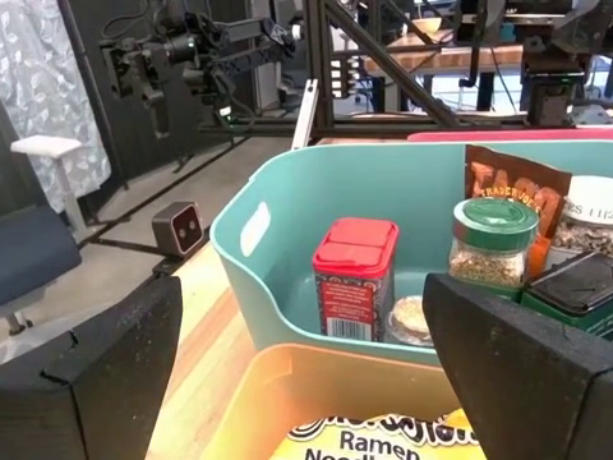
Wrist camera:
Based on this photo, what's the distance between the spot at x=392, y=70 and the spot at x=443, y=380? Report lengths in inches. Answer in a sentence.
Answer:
The estimated distance from the spot at x=443, y=380 to the spot at x=392, y=70 is 23.5in.
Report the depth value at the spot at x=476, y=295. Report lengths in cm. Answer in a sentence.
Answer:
The range from the camera to the spot at x=476, y=295 is 9.4cm.
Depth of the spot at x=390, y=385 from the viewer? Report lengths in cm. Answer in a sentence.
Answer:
The camera sees the spot at x=390, y=385 at a depth of 21.3cm.
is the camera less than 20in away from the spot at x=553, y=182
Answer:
Yes.
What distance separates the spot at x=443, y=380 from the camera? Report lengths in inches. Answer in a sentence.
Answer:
The camera sees the spot at x=443, y=380 at a depth of 8.0in.
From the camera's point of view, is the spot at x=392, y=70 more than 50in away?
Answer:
No.
